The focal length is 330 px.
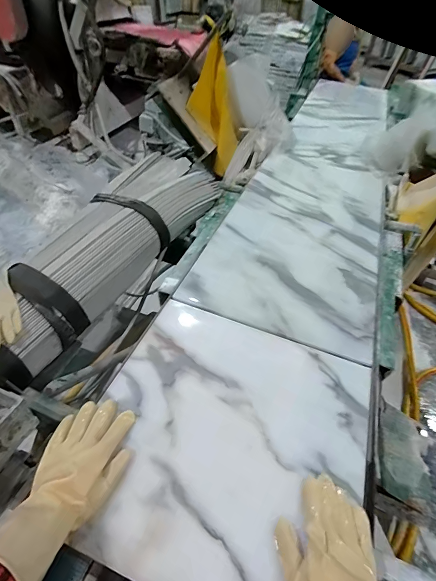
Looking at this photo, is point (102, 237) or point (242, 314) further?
point (102, 237)

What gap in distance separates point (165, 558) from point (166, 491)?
79 mm

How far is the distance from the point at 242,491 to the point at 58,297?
2.048 feet

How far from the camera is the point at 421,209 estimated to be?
1.105m

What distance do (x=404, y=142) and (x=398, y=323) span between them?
0.892 m

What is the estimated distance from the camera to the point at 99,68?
7.437ft

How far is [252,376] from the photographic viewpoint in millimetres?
693

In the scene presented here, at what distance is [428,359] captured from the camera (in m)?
1.587

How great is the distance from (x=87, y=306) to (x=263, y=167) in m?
0.836

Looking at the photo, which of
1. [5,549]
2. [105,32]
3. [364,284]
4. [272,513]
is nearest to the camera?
[5,549]

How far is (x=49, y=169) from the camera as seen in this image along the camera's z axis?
2437 mm

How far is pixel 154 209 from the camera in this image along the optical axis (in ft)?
3.454

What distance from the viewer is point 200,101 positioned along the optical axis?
1.254m

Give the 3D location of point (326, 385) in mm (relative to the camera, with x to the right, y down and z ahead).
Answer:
(211, 185, 639)

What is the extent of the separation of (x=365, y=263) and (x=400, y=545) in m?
0.946

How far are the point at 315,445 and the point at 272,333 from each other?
229 millimetres

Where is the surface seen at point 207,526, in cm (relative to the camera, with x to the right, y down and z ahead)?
(-1.5, 33.5, 46.6)

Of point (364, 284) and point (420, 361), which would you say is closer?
point (364, 284)

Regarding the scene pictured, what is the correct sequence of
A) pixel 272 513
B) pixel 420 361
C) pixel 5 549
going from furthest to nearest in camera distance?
1. pixel 420 361
2. pixel 272 513
3. pixel 5 549

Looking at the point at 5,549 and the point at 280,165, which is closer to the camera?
the point at 5,549

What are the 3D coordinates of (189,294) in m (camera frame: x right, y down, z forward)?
(-0.066, 0.010, 0.758)

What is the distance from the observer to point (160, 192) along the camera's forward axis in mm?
1112

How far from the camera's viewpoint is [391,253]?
3.450ft
